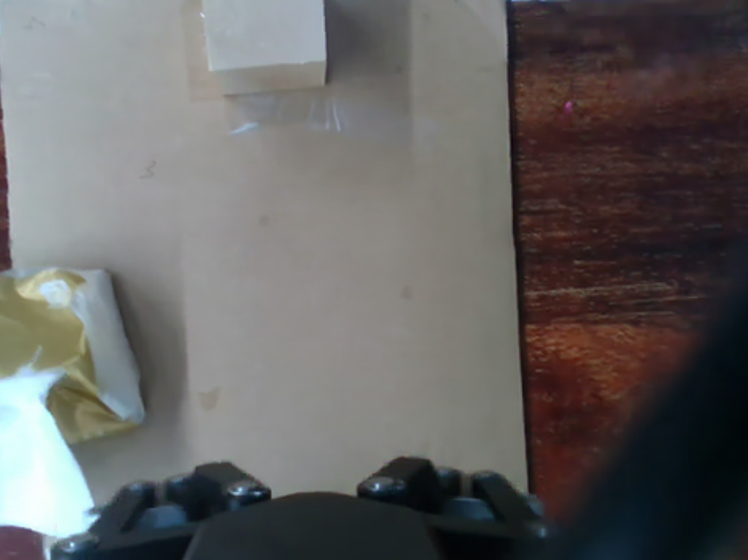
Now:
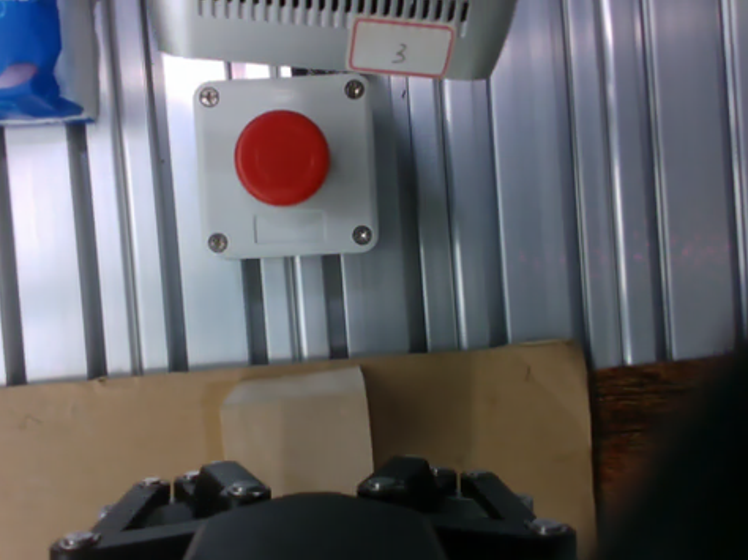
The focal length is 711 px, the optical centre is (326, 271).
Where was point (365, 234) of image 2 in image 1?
out of view
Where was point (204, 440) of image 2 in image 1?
[184, 47]
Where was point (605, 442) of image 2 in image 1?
[520, 63]
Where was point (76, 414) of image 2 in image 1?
[75, 20]
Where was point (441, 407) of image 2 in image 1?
[385, 25]
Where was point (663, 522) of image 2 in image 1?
[566, 132]
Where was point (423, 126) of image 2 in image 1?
out of view
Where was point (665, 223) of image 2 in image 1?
out of view
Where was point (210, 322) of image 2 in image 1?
out of view
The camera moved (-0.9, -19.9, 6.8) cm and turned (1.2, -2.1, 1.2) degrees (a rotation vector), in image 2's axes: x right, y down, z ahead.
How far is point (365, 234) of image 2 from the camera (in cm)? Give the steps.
Same point in image 1: out of view, so can't triangulate
Estimated depth: about 28.1 cm
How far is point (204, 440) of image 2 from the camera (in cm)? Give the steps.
Same point in image 1: (184, 47)
Lens distortion: small
With the camera's turn undone = (184, 47) rotated by (-1.2, 2.1, -1.2) degrees = (207, 67)
Shift in y = 67 - 440 = -373 px
Pixels from centre = 67 - 271 = -204 px
Depth = (focal length * move down - pixels from centre * move ahead) / shift = (711 * (-19.9) - (-204) * 6.8) / (-373) = (-14148.9 - (-1387.2)) / (-373) = -12761.7 / (-373) = 34.2 cm
